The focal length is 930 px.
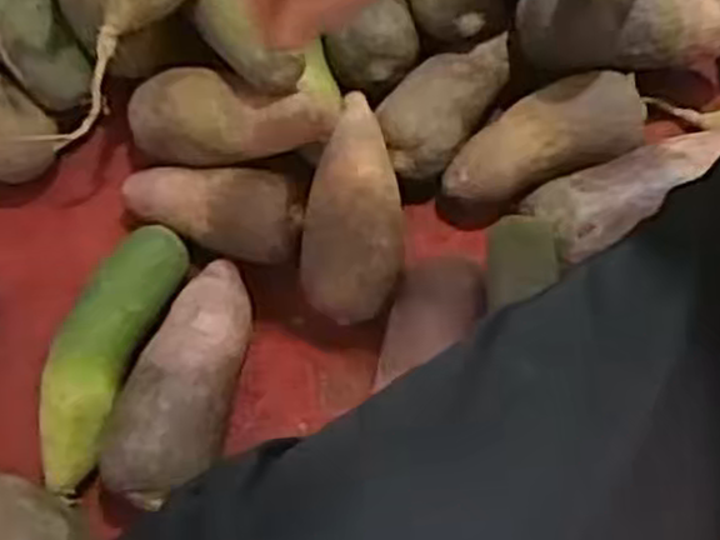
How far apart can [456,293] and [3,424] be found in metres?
0.36

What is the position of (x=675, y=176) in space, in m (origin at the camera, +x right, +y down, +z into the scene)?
(0.224, -0.066, 0.652)

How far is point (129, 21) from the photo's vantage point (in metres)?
0.66

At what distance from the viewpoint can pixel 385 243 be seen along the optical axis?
658mm

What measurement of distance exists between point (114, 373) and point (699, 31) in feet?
1.58

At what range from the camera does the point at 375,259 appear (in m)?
0.66

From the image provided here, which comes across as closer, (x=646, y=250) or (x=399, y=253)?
(x=646, y=250)

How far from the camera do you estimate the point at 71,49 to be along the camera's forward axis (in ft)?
2.31

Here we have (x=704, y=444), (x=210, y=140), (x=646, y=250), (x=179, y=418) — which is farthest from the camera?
(x=210, y=140)

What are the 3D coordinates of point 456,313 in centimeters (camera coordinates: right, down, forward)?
(6.5, 2.9, 61.9)

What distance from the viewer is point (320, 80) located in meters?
0.71

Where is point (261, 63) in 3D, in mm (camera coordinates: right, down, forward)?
(-64, -137, 640)

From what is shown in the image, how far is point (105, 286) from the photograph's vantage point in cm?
67.0

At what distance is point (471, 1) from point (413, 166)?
0.12 m

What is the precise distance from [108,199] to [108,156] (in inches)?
1.35

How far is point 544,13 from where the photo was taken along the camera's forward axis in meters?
0.67

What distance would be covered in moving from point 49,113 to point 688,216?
50.8 centimetres

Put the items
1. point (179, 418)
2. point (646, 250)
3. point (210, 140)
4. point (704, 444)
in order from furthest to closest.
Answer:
point (210, 140) → point (179, 418) → point (646, 250) → point (704, 444)

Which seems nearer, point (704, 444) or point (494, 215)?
point (704, 444)

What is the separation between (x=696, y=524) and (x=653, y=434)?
3.5 centimetres

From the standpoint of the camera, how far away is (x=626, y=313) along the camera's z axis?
1.076 ft

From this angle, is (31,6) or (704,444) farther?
(31,6)

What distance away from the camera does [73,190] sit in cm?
74.9
